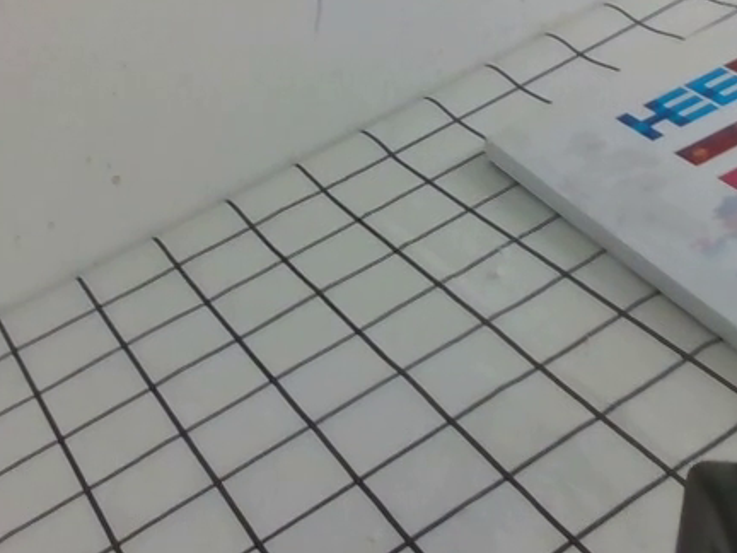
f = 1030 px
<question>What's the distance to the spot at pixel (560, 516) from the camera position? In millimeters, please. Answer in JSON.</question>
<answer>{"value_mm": 430}</answer>
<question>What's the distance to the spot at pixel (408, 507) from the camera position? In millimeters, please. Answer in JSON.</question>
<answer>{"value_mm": 448}</answer>
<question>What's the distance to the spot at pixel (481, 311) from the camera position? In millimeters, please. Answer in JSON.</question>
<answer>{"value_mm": 540}</answer>
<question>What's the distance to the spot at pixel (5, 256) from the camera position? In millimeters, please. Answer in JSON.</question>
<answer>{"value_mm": 603}</answer>
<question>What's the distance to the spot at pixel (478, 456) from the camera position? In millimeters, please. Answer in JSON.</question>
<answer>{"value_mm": 464}</answer>
